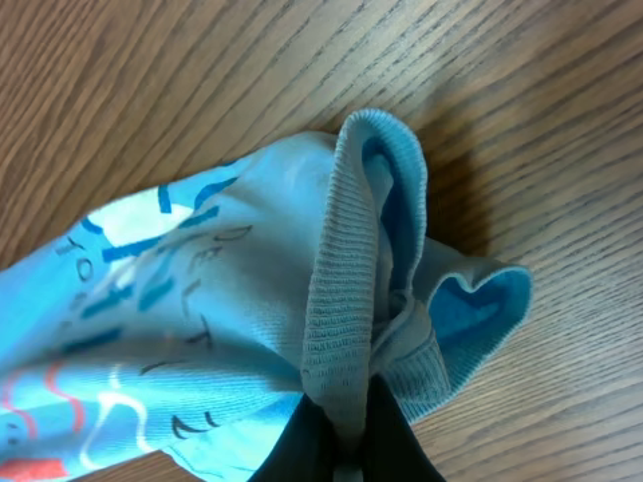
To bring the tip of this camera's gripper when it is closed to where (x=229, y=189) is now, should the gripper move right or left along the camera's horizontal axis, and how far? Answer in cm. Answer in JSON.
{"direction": "left", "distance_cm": 5.0}

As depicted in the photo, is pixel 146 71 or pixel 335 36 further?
pixel 146 71

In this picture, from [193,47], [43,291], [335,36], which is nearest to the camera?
[335,36]

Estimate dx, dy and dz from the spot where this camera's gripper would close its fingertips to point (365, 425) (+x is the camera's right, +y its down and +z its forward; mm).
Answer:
(2, -3, -20)

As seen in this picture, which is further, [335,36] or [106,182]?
[106,182]

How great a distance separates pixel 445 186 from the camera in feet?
0.623

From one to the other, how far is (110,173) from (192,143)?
0.058 meters

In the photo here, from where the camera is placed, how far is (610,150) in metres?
0.163

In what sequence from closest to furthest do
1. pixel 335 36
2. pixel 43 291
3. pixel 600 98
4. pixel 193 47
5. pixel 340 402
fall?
pixel 340 402 → pixel 600 98 → pixel 335 36 → pixel 193 47 → pixel 43 291

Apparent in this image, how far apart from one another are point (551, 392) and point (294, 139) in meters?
0.182

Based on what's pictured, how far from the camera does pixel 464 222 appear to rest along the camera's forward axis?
19.4 centimetres

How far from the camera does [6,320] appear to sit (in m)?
0.316

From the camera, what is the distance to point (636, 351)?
193 mm

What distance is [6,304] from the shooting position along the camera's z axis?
0.314 m

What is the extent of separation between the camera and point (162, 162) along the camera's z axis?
23.1 cm

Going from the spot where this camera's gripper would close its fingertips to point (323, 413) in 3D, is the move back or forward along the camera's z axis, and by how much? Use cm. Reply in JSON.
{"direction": "back", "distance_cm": 2.1}

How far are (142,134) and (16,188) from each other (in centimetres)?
10.5

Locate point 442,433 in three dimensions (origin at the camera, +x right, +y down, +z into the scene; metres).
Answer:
(0.071, 0.113, 0.251)

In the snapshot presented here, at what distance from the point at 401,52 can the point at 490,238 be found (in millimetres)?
90

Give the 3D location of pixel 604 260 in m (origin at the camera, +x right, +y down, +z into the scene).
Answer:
(0.124, 0.008, 0.181)

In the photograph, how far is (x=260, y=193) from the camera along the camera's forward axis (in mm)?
204

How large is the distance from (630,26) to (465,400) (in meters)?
0.190

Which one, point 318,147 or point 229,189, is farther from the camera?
point 229,189

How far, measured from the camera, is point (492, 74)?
6.52 inches

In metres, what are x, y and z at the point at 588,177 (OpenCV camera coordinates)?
(0.109, -0.026, 0.170)

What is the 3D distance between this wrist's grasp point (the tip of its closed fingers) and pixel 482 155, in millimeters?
127

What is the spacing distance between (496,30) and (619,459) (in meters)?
0.226
